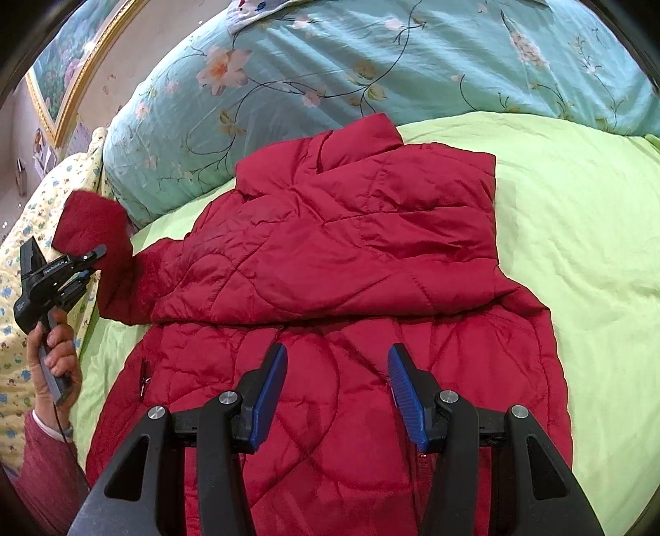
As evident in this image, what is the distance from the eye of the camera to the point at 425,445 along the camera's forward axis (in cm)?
6.1

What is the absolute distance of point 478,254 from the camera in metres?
0.176

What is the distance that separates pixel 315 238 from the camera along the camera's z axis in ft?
0.744

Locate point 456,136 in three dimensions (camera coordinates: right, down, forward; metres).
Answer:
(0.181, -0.216, 0.297)

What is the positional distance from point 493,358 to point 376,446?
0.088m

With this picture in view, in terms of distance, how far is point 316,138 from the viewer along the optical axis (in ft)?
1.118

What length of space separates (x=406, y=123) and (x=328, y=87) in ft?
0.466

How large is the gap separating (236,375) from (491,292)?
215mm

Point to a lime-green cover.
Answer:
(578, 248)

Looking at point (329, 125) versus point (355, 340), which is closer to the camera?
point (355, 340)

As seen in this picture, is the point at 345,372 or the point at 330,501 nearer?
the point at 330,501

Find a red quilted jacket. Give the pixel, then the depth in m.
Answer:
(330, 289), 0.190 m

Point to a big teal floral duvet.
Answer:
(371, 62)

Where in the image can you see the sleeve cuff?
[91,223]

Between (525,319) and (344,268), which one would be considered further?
(344,268)

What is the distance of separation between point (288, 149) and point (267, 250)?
0.211m

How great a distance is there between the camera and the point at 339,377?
173 millimetres

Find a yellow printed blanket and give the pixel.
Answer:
[40, 209]

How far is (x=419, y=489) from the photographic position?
0.102 meters

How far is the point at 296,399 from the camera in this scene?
0.568ft

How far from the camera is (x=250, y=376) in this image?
0.090m

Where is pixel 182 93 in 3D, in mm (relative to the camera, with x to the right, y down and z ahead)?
(-295, -369, 325)
